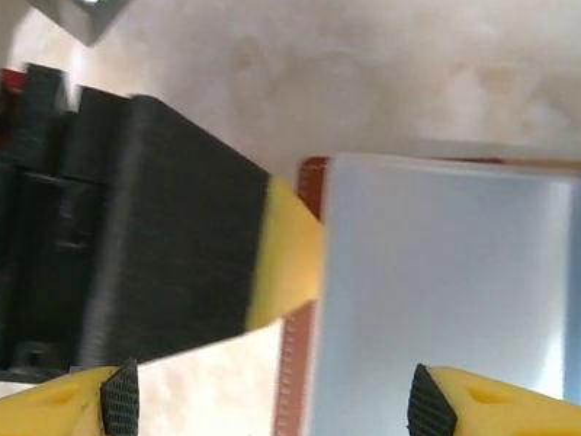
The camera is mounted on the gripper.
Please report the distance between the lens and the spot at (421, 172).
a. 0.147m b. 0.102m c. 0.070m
a
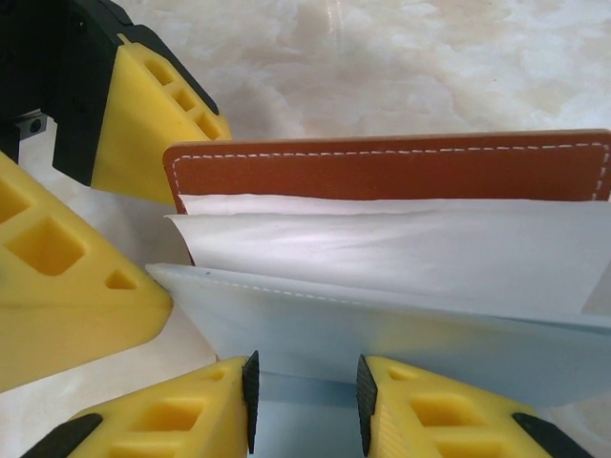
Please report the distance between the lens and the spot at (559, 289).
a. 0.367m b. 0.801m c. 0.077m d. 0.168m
c
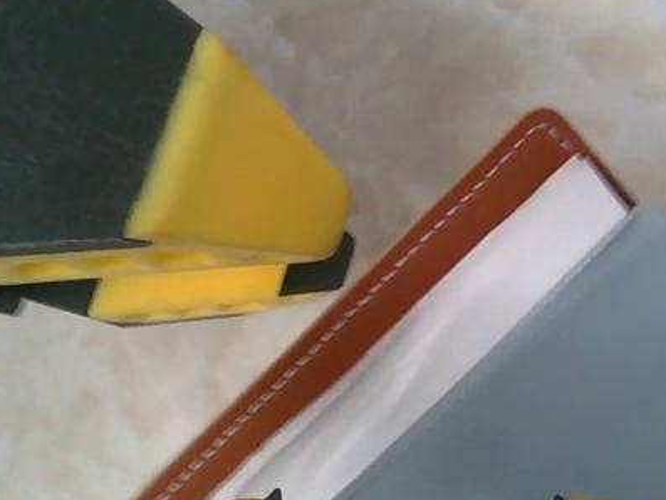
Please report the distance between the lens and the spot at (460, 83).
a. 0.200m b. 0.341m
a
